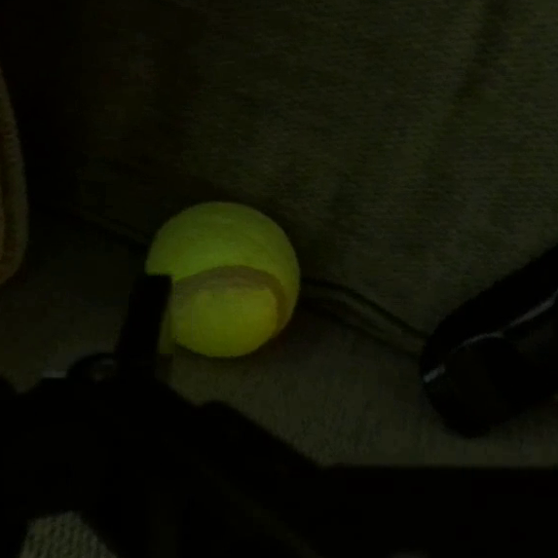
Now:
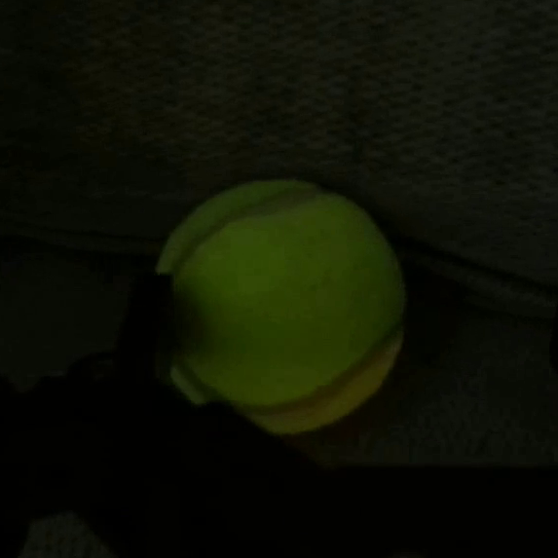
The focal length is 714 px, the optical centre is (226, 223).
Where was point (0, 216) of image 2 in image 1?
[96, 204]
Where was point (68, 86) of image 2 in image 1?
[179, 138]
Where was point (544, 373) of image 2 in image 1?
[407, 377]
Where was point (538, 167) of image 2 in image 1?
[429, 253]
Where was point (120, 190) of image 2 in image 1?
[185, 207]
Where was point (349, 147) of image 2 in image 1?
[331, 217]
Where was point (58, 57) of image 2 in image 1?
[180, 121]
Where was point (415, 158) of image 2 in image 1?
[366, 232]
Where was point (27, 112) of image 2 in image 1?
[147, 146]
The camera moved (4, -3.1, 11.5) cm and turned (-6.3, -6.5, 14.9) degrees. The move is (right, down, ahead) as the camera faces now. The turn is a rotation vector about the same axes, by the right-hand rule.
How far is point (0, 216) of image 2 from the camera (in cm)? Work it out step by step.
In image 1: (96, 204)
Lens distortion: small
Corrected for the turn = (96, 204) rotated by (6.3, 6.5, -14.9) degrees = (166, 150)
Parallax in x = 166 − 0 = 166 px
Pixels from centre = 166 − 226 = -60 px
Depth = (focal length × move right − pixels from centre × move ahead) ÷ parallax = (714 × 4 − (-60) × 11.5) ÷ 166 = (2856 − (-690)) ÷ 166 = 3546 ÷ 166 = 21.4 cm
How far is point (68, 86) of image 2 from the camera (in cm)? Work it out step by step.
In image 1: (179, 138)
Lens distortion: small
Corrected for the turn = (179, 138) rotated by (6.3, 6.5, -14.9) degrees = (228, 63)
Parallax in x = 228 − 68 = 160 px
Pixels from centre = 228 − 226 = 2 px
Depth = (focal length × move right − pixels from centre × move ahead) ÷ parallax = (714 × 4 − 2 × 11.5) ÷ 160 = (2856 − 23) ÷ 160 = 2833 ÷ 160 = 17.7 cm
